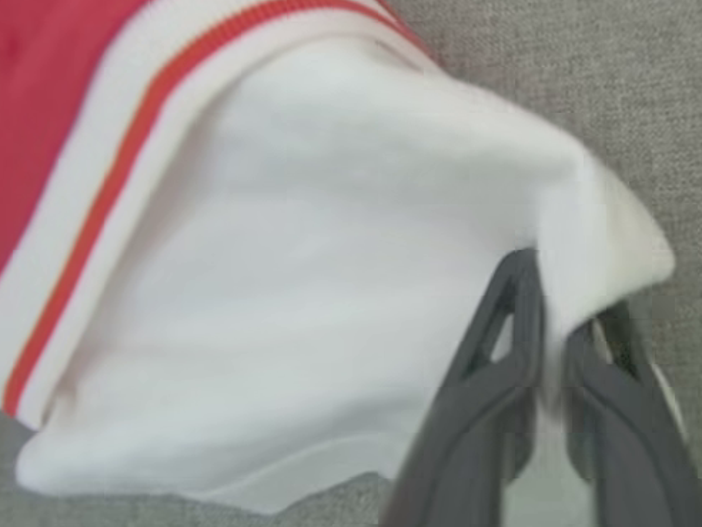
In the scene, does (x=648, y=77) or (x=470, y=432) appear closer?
(x=470, y=432)

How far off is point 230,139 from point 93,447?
2.68 inches

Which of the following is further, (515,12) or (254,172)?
(515,12)

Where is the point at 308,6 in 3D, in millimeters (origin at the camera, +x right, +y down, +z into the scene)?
(-6, -39, 111)

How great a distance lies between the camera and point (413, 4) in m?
0.163

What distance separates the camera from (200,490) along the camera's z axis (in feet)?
0.498

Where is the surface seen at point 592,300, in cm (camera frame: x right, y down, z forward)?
(3.1, 0.5, 8.8)

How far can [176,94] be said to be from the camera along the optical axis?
0.116 meters

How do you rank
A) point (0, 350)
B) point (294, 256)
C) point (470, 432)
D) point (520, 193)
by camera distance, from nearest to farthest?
point (470, 432), point (520, 193), point (294, 256), point (0, 350)

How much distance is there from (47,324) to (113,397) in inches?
0.70

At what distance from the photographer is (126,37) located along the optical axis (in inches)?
4.64

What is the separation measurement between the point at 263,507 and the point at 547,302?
0.285 feet

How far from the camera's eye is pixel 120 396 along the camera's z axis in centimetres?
15.1

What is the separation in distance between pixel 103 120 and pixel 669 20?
0.105 m

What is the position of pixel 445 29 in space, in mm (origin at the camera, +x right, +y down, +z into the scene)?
(20, -53, 157)

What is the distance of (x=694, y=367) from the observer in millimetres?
117

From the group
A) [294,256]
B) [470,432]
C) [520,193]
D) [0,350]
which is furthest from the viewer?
[0,350]

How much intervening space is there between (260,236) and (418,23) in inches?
2.57

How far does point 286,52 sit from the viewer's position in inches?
4.33

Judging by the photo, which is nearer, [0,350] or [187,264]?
[187,264]

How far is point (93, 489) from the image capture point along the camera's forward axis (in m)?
0.157

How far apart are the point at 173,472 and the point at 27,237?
1.95 inches

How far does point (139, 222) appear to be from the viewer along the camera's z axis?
134 mm
